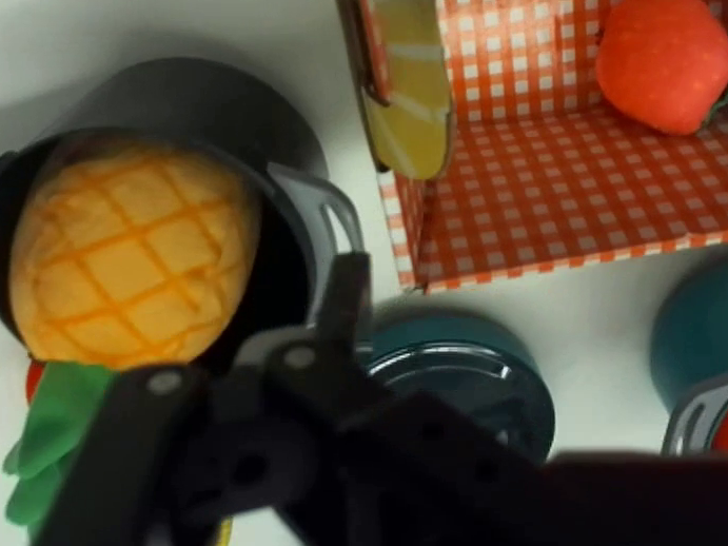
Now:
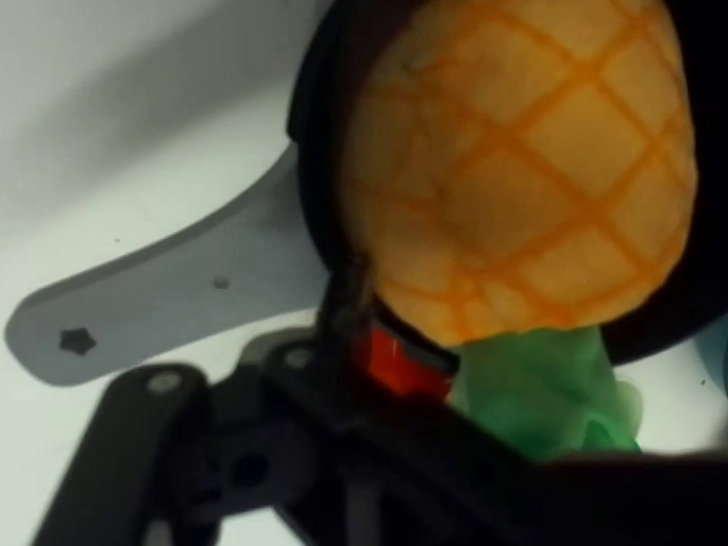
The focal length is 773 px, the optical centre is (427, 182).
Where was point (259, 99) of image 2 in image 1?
hidden
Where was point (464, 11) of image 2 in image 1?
[84, 178]
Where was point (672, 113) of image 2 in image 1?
[197, 265]
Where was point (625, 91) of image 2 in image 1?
[159, 247]
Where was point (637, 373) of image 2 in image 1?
hidden
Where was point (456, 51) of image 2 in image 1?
[70, 199]
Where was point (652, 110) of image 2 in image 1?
[178, 261]
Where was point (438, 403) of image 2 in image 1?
on the gripper
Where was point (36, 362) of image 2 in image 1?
out of view
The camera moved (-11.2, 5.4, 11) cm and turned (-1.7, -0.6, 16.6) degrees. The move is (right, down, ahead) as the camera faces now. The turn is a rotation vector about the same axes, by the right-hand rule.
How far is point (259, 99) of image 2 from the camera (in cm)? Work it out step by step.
In image 1: hidden, so can't triangulate
Depth by eye ≈ 22.1 cm
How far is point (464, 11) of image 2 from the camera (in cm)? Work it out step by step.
In image 1: (84, 178)
Lens distortion: small
With the camera's turn undone = (84, 178) rotated by (1.7, 0.6, -16.6) degrees = (104, 252)
Shift in x = 104 − 464 = -360 px
Pixels from centre = 104 − 427 = -323 px
Depth = (focal length × move right − pixels from centre × move ahead) ÷ shift = (773 × (-11.2) − (-323) × 11) ÷ (-360) = (-8657.6 − (-3553)) ÷ (-360) = -5104.6 ÷ (-360) = 14.2 cm
